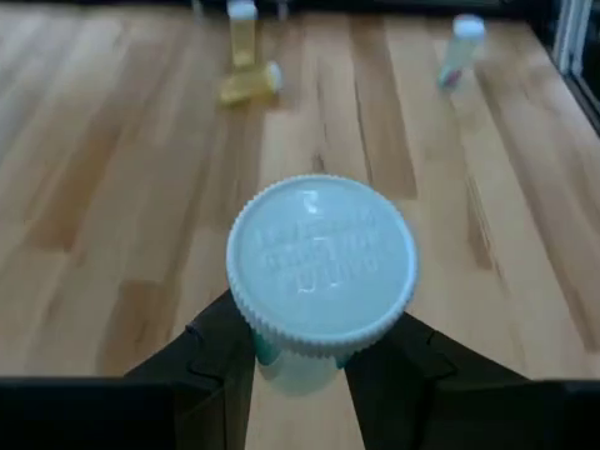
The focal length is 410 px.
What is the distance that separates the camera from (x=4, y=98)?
37.2cm

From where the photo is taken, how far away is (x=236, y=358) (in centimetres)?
6.4

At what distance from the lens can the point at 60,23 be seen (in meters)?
0.458

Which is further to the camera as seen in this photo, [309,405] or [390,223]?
[309,405]

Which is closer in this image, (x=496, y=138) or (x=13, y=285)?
(x=13, y=285)

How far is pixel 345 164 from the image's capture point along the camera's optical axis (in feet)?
1.147

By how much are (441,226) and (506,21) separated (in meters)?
0.351

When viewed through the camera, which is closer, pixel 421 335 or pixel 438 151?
pixel 421 335

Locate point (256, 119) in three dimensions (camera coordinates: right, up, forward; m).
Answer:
(-0.041, 0.098, 0.377)

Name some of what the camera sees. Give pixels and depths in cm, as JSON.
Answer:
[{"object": "medicine bottle", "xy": [320, 260], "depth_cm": 6.1}]

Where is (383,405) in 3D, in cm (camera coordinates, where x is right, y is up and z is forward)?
(1.5, -3.4, 7.6)

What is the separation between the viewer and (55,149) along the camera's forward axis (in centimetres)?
33.6

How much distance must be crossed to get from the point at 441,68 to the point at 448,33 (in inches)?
3.01

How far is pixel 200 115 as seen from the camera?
375mm

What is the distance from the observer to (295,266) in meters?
0.061

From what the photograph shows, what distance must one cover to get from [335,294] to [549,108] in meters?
0.449

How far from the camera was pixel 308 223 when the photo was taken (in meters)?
0.064

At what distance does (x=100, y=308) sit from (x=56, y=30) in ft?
1.231
